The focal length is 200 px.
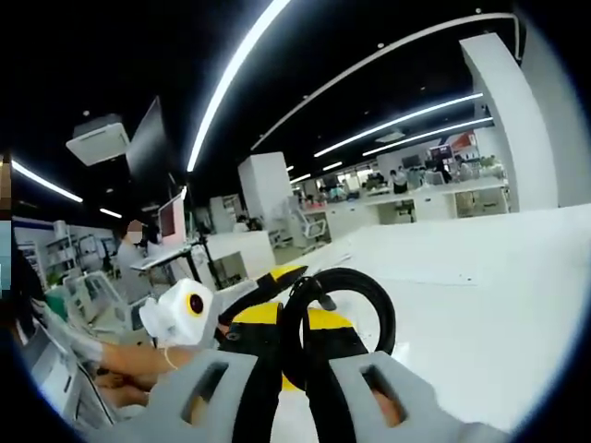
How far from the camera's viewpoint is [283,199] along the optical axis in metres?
4.945

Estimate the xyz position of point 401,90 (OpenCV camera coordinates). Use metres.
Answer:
(2.099, -2.551, 2.751)

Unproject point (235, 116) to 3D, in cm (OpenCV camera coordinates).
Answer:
(-111.6, -199.3, 322.2)

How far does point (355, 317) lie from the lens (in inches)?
13.70

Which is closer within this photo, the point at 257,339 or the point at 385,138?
the point at 257,339

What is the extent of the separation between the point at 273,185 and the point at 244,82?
2.871 metres

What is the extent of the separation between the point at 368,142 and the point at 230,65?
4.326 meters

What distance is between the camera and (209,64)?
1.649 metres

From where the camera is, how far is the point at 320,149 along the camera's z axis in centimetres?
511.5

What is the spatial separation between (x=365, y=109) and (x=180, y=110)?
369.6cm

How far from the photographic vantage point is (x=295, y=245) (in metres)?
4.084

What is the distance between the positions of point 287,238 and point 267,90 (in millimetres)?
3257

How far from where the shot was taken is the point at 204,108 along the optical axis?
2.414m

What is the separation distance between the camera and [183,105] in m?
2.285

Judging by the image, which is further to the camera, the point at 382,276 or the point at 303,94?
the point at 303,94

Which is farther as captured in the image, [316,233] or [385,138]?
[385,138]

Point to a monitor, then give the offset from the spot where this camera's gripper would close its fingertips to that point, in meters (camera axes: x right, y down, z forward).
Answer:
[169,221], offset (-0.670, -0.052, 0.760)

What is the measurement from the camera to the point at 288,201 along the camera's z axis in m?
4.191
